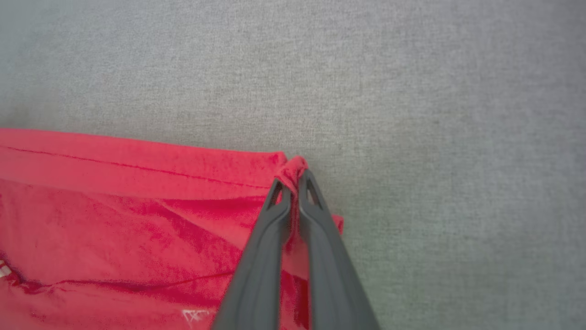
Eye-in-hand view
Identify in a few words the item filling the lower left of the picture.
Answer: A red cloth garment
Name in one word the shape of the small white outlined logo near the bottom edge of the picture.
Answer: Triangle
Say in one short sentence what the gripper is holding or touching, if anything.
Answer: The gripper is pinching a bit of red fabric.
Okay, how far behind the red jersey T-shirt at column 114, row 216 does the surface at column 140, row 23 sit?
Answer: Around 4.2 centimetres
